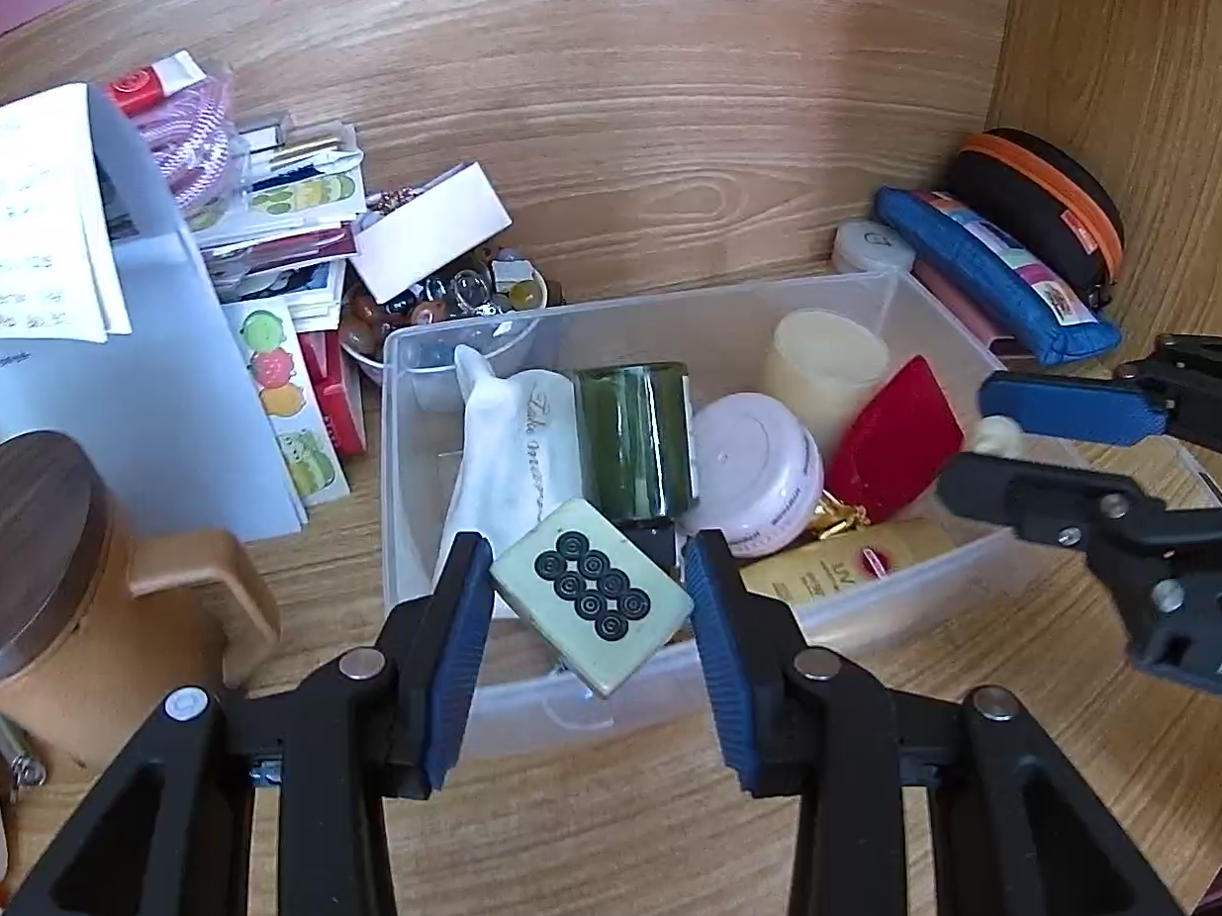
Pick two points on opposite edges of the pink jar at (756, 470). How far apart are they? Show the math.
Real size: about 6.2 cm
Edges: (747, 559), (764, 395)
Size in the image = sqrt((764 - 747)^2 + (559 - 395)^2) = 165 px
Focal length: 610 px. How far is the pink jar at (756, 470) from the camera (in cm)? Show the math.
Distance = focal length * real size / size in the image = 610 * 6.2 / 165 = 22.9 cm
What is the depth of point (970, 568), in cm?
16.8
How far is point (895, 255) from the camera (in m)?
0.403
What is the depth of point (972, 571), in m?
0.173
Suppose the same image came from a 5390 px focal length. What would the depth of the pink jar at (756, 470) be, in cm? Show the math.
Distance = focal length * real size / size in the image = 5390 * 6.2 / 165 = 202.5 cm
